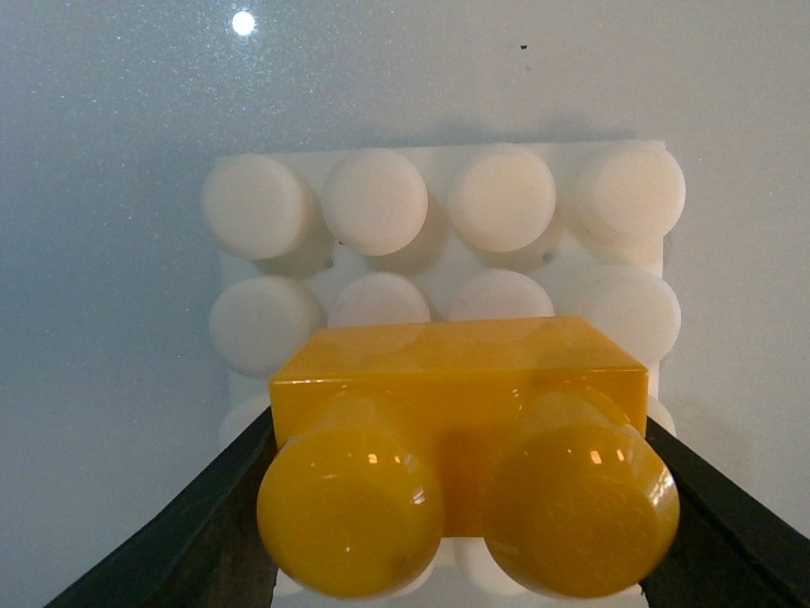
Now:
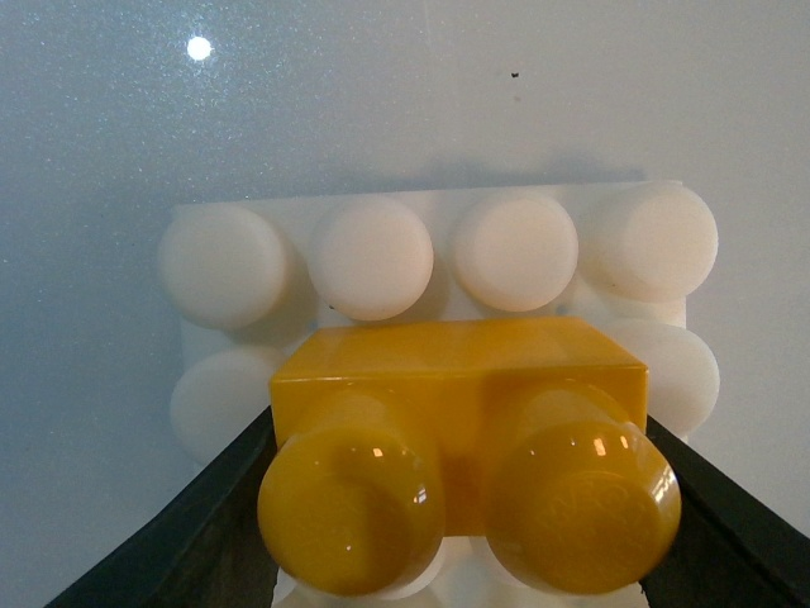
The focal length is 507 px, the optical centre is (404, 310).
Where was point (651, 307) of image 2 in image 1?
[628, 257]
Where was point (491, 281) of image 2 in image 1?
[477, 225]
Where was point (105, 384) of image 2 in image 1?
[161, 315]
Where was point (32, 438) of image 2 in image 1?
[103, 358]
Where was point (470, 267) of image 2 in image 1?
[459, 213]
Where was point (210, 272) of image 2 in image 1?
[245, 213]
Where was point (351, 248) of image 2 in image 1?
[359, 194]
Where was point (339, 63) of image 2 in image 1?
[362, 43]
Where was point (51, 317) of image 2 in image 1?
[120, 257]
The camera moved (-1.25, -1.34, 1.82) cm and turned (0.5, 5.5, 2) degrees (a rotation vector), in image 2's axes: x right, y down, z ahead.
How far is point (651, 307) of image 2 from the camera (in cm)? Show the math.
Same point in image 1: (628, 257)
Lens distortion: small
Without the rotation = (628, 257) rotated by (-0.5, -5.5, -2) degrees = (570, 257)
Disparity in x = 570 - 651 = -81 px
Pixels from centre = 570 - 404 = 166 px
Depth = (focal length × move right - pixels from centre × move ahead) / disparity = (507 × (-1.25) - 166 × 1.82) / (-81) = (-633.75 - 302.12) / (-81) = -935.87 / (-81) = 11.6 cm
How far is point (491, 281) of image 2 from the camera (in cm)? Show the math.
Same point in image 1: (477, 225)
Lens distortion: small
Without the rotation = (477, 225) rotated by (-0.5, -5.5, -2) degrees = (425, 229)
Disparity in x = 425 - 491 = -66 px
Pixels from centre = 425 - 404 = 21 px
Depth = (focal length × move right - pixels from centre × move ahead) / disparity = (507 × (-1.25) - 21 × 1.82) / (-66) = (-633.75 - 38.22) / (-66) = -671.97 / (-66) = 10.2 cm
